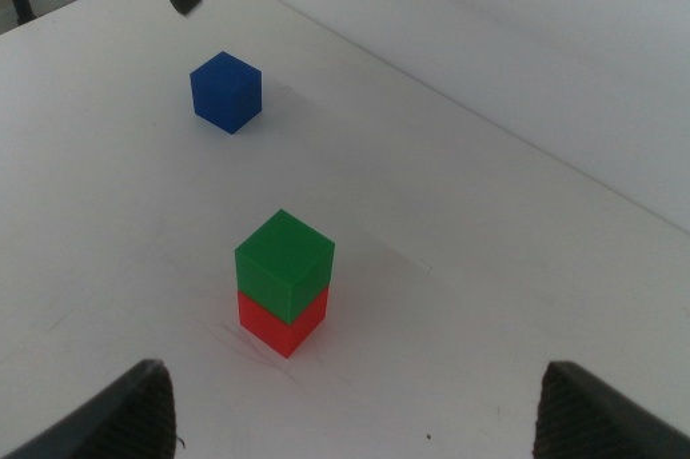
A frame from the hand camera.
Any idea how wide the blue cube at (224, 80) is? Answer: About 7.7 cm
The green cube at (283, 258) and the blue cube at (224, 80): which one is nearer to the camera? Answer: The green cube
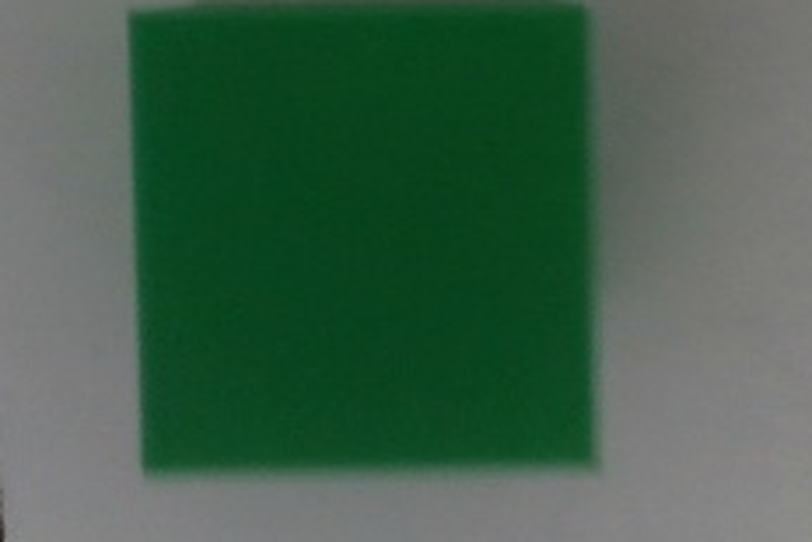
Any idea how wide the green cube is? Answer: About 5.2 cm
